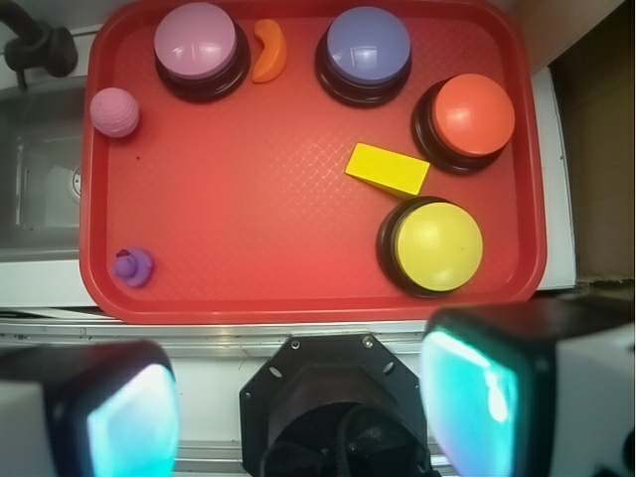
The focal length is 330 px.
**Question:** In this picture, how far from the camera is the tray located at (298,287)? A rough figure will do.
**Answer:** 0.29 m from the camera.

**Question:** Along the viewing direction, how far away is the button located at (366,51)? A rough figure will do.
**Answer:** The depth is 0.27 m.

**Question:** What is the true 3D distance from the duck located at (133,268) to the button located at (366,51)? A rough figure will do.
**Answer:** About 0.27 m, straight-line.

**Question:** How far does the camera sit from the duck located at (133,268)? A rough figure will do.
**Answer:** I'd say 0.27 m.

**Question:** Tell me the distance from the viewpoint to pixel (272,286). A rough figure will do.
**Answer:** 0.29 m from the camera.

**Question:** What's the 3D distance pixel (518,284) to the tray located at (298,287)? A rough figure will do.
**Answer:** They're about 0.20 m apart.

